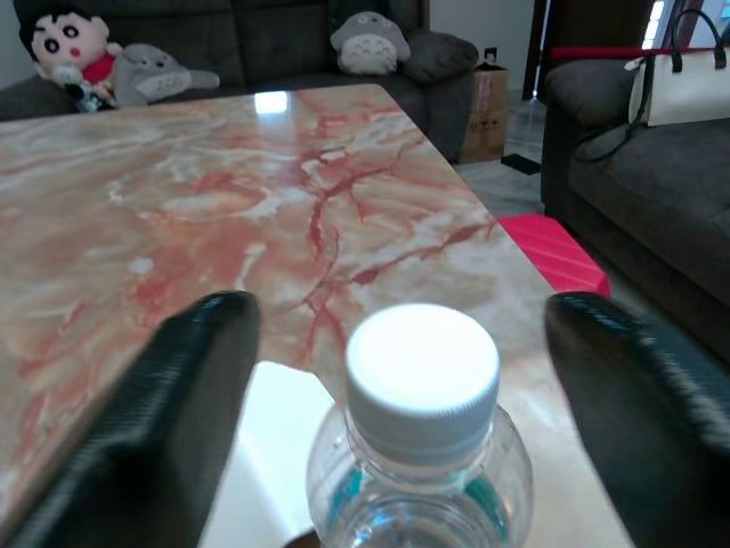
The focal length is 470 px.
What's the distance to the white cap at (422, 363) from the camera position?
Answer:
The depth at the white cap at (422, 363) is 7.9cm.
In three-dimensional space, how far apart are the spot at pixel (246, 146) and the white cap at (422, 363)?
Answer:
The straight-line distance between the spot at pixel (246, 146) and the white cap at (422, 363) is 50.7cm.
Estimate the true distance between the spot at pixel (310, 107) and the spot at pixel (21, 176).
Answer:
As the crow flies, the spot at pixel (310, 107) to the spot at pixel (21, 176) is 36.0cm.
